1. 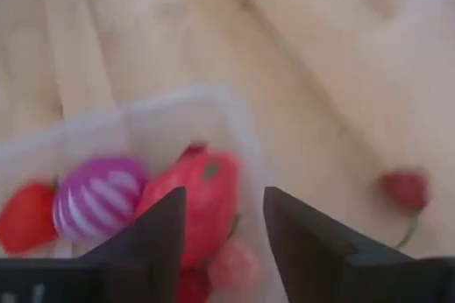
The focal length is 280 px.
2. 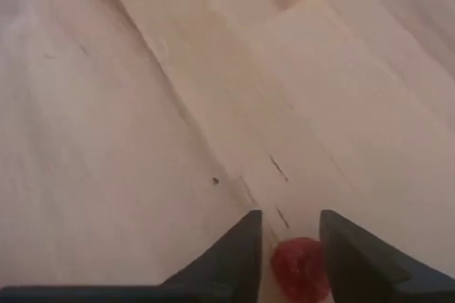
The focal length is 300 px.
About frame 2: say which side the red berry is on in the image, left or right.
right
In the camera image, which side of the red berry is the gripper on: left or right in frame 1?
right
